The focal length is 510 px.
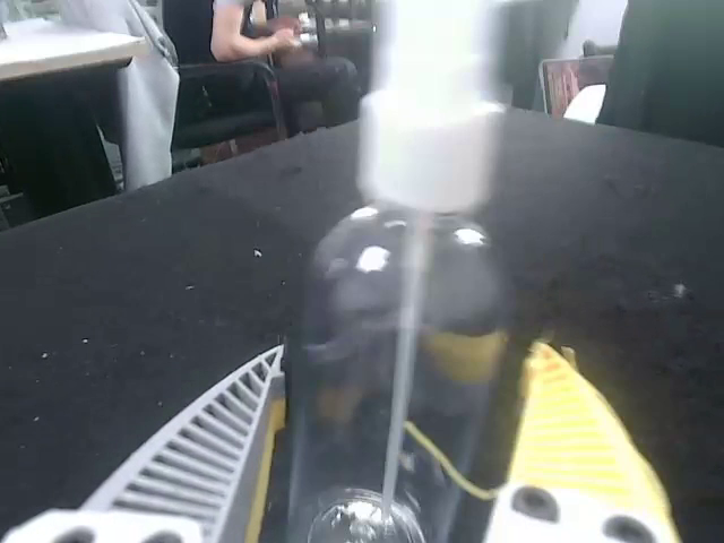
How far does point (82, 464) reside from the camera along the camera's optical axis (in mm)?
185

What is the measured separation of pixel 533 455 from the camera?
0.089 metres

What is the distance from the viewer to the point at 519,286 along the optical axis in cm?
26.5

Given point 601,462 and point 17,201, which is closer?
point 601,462

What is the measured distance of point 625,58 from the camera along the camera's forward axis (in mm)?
623

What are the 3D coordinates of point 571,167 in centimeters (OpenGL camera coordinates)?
(16.9, 7.4, -39.1)

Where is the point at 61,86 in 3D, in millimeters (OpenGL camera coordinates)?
(-685, 427, -1228)

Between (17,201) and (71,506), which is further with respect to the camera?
(17,201)

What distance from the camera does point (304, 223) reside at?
1.096 feet

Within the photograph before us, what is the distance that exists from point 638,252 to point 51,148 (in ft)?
4.365

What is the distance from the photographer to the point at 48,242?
1.083 feet

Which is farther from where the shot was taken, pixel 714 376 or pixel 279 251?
pixel 279 251

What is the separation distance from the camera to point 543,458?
0.290 feet

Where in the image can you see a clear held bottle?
[396,307]

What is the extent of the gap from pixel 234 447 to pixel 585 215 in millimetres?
296

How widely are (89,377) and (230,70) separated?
1765 mm

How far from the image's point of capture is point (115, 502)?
0.076 m

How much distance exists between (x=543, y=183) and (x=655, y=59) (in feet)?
1.127
